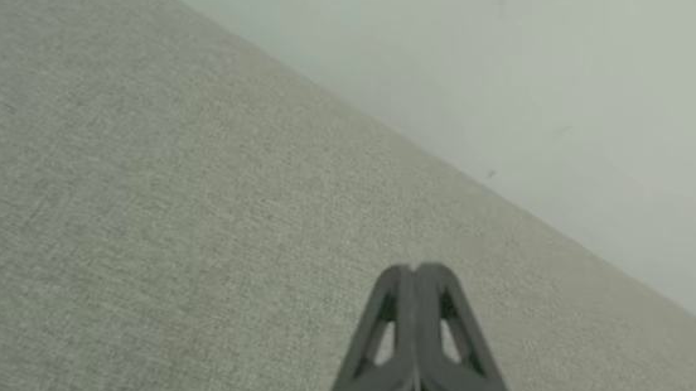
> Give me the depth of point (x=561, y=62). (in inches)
Around 22.4 in.
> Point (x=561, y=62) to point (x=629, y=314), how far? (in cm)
Roughly 30.3 cm.
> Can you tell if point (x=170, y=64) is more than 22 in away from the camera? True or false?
False.
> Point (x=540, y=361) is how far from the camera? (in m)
It's about 0.261 m away.
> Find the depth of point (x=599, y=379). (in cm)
Around 27.5 cm.
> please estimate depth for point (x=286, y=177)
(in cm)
Depth: 26.7 cm.
